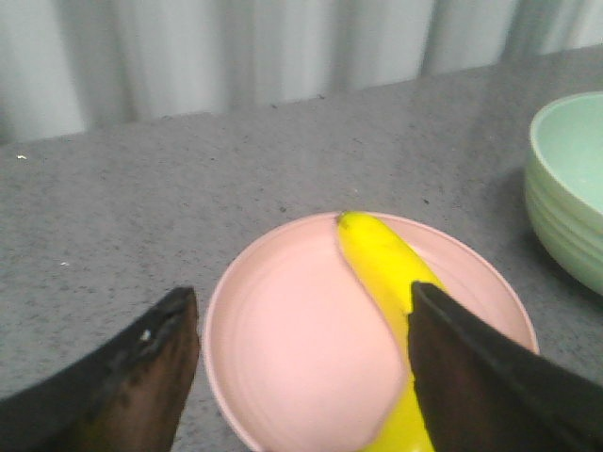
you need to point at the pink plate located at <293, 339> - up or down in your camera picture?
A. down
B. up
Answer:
A. down
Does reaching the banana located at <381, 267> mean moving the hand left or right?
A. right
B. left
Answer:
A. right
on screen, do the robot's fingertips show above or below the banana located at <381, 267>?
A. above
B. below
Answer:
B. below
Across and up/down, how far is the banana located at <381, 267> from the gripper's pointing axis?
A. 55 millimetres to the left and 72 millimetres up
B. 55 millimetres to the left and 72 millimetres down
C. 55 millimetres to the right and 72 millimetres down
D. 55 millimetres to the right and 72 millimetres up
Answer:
C. 55 millimetres to the right and 72 millimetres down
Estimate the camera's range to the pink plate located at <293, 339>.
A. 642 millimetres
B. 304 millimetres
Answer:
B. 304 millimetres
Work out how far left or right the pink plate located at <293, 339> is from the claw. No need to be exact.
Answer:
3 millimetres to the left
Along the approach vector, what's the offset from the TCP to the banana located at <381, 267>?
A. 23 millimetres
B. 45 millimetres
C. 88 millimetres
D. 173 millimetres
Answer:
D. 173 millimetres
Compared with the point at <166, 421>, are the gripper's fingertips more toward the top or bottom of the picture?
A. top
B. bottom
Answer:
A. top
